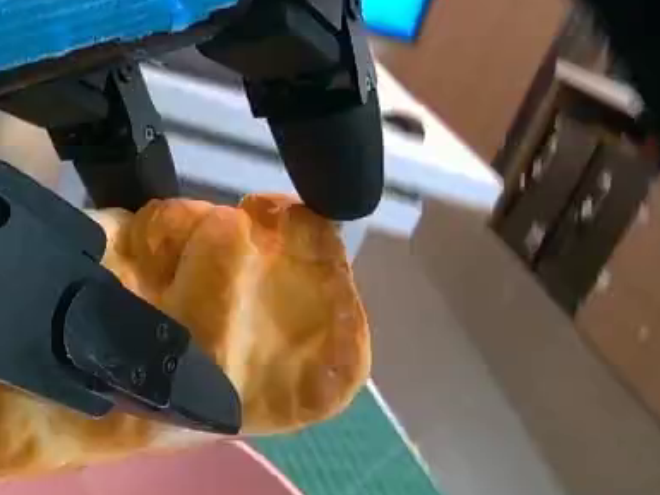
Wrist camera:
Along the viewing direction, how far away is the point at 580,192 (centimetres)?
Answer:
315.3 cm.
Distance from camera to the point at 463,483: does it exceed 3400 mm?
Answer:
No.
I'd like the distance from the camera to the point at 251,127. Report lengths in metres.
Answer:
1.052 m.
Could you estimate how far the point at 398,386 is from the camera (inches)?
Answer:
80.8 in.
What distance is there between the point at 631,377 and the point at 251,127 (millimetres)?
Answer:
2087 mm.
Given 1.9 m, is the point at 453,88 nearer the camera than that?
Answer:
No.
